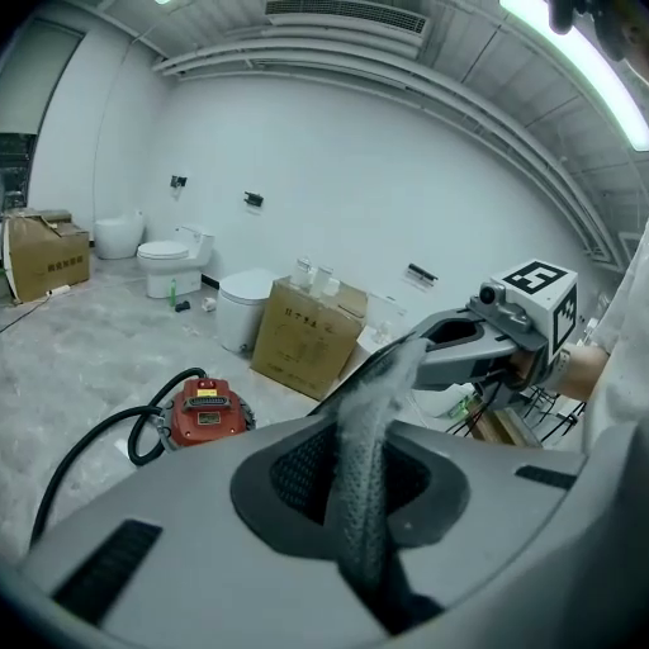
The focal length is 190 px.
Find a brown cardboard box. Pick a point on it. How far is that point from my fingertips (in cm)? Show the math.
Where the fingertips would meet: pixel (354, 410), depth ≈ 11.0 cm
Brown cardboard box: pixel (308, 336), depth ≈ 109.0 cm
Forward = object depth - fingertip depth = 109.0 - 11.0 = 98.0 cm
Right of the fingertips ≈ -19.5 cm
Down from the fingertips ≈ 2.8 cm
Distance = sqrt(forward^2 + right^2 + down^2) = sqrt(98.0^2 + (-19.5)^2 + 2.8^2) = 100.0 cm
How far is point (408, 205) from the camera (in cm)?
151.5
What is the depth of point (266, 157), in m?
1.448
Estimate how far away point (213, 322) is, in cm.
147.9
